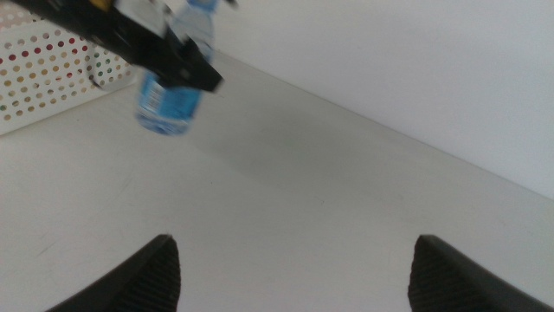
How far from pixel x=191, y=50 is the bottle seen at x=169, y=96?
approx. 5.2 cm

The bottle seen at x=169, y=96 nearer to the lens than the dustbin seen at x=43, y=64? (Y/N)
Y

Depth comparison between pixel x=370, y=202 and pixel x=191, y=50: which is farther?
pixel x=370, y=202

